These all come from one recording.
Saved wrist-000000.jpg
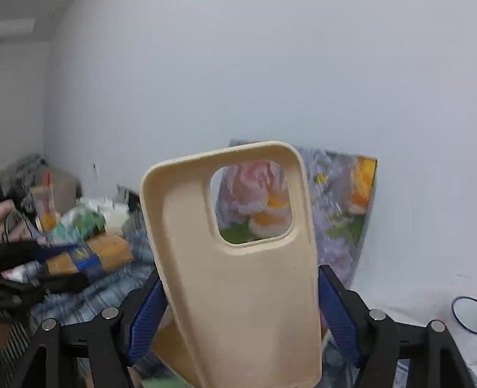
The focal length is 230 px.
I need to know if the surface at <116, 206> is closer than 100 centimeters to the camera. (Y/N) Y
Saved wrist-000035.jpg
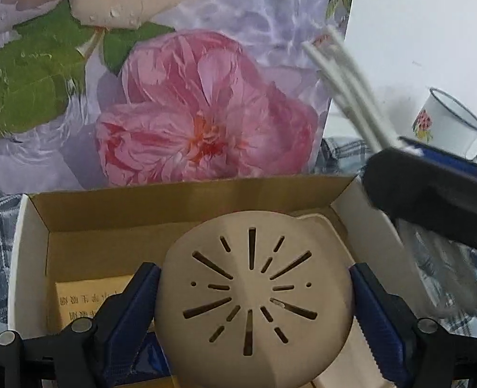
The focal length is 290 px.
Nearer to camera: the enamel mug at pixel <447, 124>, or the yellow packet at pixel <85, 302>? the yellow packet
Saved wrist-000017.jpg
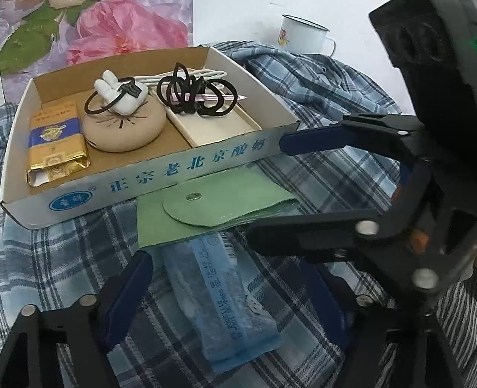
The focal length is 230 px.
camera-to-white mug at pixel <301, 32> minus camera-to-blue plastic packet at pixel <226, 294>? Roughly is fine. 26 centimeters
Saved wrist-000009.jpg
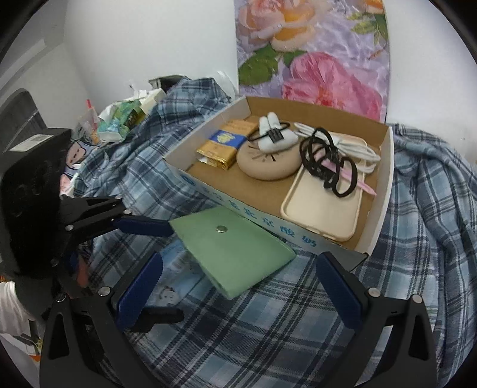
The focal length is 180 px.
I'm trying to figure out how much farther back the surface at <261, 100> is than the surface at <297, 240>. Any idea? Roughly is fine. 13 centimeters
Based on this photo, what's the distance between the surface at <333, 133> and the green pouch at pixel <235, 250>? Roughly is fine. 21 centimeters
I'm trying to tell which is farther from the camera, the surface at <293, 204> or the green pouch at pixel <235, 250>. the surface at <293, 204>
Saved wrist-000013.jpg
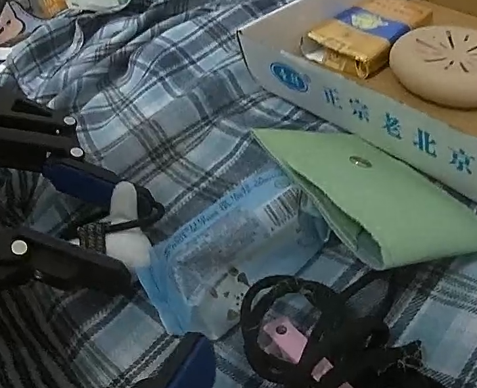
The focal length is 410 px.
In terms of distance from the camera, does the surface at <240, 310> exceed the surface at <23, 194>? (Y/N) N
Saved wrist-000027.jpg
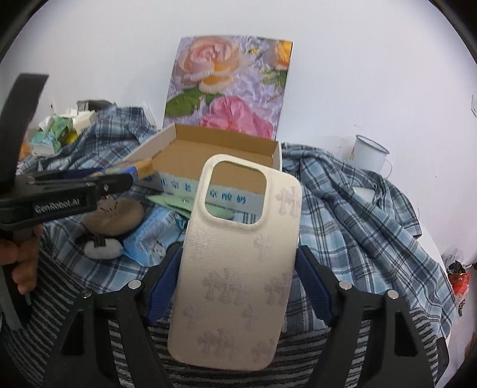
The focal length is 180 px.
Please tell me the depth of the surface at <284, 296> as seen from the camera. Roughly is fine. 10 centimeters
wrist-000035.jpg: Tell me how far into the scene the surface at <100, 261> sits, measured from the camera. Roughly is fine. 16 centimeters
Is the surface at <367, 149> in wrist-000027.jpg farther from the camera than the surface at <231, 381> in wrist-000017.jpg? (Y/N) Y
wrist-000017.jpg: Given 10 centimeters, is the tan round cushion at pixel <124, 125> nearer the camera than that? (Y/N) N
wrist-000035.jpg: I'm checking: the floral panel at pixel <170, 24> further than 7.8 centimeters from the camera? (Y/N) Y
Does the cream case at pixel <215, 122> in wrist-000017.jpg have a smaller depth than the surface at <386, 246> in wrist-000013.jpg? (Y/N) N
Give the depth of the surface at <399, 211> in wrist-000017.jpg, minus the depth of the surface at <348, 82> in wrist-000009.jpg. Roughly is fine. -13 centimeters
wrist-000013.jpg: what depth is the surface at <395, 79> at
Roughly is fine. 23 centimeters
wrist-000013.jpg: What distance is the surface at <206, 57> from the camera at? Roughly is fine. 33 centimeters
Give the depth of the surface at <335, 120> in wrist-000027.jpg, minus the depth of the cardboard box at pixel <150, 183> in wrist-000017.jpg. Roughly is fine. 30 centimeters
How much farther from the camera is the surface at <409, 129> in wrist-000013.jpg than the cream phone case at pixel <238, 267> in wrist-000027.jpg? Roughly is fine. 6 centimeters
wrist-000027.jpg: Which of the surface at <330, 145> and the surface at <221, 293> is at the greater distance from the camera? the surface at <330, 145>
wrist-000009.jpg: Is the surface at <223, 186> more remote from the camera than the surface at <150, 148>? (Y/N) N
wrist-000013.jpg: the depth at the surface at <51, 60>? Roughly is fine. 44 centimeters
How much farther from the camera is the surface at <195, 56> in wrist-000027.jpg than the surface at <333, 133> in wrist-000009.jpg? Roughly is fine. 14 centimeters
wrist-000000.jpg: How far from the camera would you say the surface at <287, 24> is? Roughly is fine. 38 centimeters
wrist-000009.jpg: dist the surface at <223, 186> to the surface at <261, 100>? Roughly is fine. 17 centimeters
